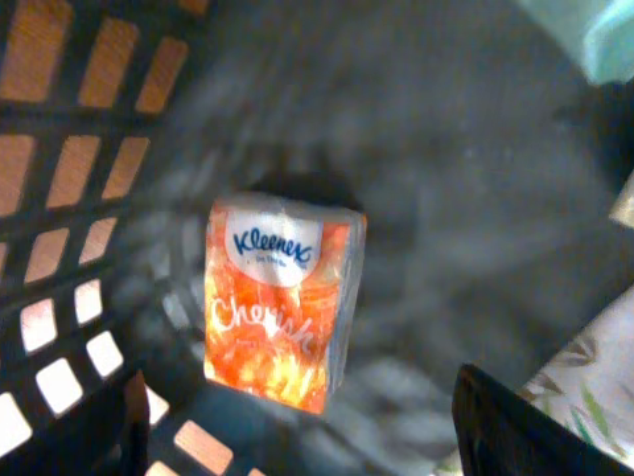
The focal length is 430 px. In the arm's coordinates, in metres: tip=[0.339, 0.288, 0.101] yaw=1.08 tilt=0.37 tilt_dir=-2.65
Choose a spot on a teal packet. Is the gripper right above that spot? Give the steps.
Teal packet: at (612, 33)
Spot straight below the gripper: (357, 288)
Offset right in the image ≈ 0.062 m
Offset up in the image ≈ 0.080 m
Image right, in the arm's axes = (cos(yaw), sin(yaw)) = (cos(1.08), sin(1.08)) = (0.471, 0.882)
Image up, in the arm's axes = (-sin(yaw), cos(yaw)) = (-0.882, 0.471)
Move = offset right × image right + offset up × image up = 0.062 × (0.471, 0.882) + 0.080 × (-0.882, 0.471) = (-0.041, 0.092) m
Goal = tip + move = (0.339, 0.288) + (-0.041, 0.092) = (0.298, 0.380) m
Length of the move = √((-0.041)² + 0.092²) = 0.101 m
Lined up (within 0.02 m)? 0.101 ≥ 0.02, so no
